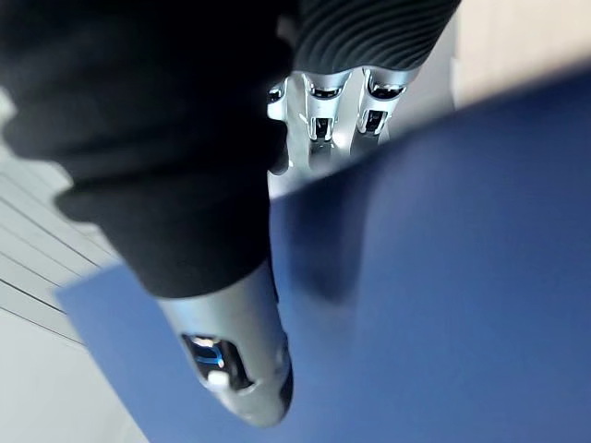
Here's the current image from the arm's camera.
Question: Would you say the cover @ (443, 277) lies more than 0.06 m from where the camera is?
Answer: Yes.

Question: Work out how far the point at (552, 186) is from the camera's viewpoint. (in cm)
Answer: 9.6 cm.

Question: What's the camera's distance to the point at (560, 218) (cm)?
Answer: 9.6 cm.

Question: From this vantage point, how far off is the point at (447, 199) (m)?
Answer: 0.105 m.

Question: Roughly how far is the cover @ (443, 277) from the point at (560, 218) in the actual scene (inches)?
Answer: 1.7 in.

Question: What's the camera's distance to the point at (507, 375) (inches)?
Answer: 3.7 in.

